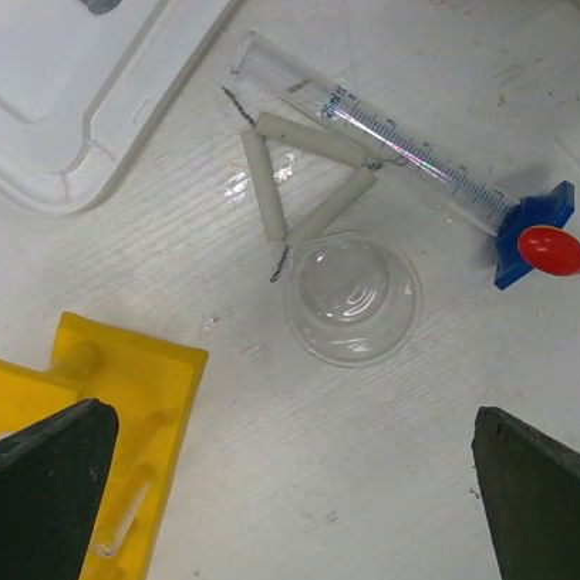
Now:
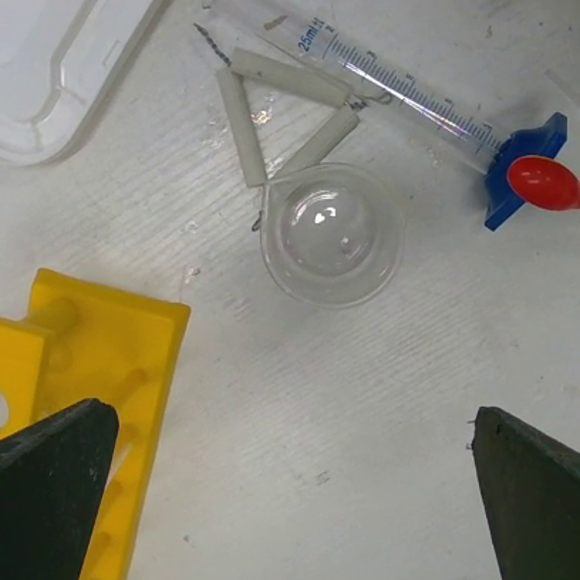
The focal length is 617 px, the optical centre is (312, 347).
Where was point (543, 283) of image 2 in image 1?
[547, 337]
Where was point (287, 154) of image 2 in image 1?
[306, 210]
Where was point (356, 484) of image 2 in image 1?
[363, 523]
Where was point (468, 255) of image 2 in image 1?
[476, 308]
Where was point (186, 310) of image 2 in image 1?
[204, 355]
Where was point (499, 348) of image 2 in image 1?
[504, 398]
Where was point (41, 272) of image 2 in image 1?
[66, 316]
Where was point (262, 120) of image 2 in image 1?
[283, 177]
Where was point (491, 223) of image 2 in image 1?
[500, 284]
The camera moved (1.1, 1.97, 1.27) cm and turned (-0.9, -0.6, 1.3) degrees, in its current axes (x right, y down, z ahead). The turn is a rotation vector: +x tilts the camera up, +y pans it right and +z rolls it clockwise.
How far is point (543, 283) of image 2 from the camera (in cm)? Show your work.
Same point in image 1: (547, 337)
Lens distortion: small
Corrected for the turn = (547, 337) rotated by (0.9, 0.6, -1.3) degrees = (554, 322)
Disparity in y = 322 - 283 = 39 px
Pixels from centre = 322 - 347 = -25 px
Depth = (focal length * move down - pixels from centre * move ahead) / disparity = (617 * 1.97 - (-25) * 1.27) / 39 = (1215.49 - (-31.75)) / 39 = 1247.24 / 39 = 32.0 cm
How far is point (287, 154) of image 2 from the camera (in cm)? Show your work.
Same point in image 1: (306, 210)
Lens distortion: small
Corrected for the turn = (306, 210) rotated by (0.9, 0.6, -1.3) degrees = (309, 200)
Disparity in y = 200 - 154 = 46 px
Pixels from centre = 200 - 347 = -147 px
Depth = (focal length * move down - pixels from centre * move ahead) / disparity = (617 * 1.97 - (-147) * 1.27) / 46 = (1215.49 - (-186.69)) / 46 = 1402.18 / 46 = 30.5 cm
